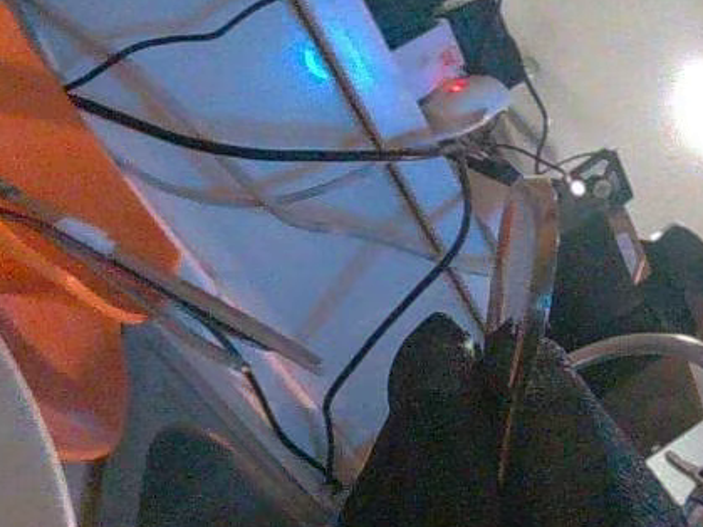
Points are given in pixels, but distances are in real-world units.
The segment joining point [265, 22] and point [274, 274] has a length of one hundred seventy-five millimetres.
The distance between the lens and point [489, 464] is sixty-six millimetres.
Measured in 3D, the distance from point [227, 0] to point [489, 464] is four hundred eight millimetres.
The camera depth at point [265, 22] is four hundred thirty-two millimetres.
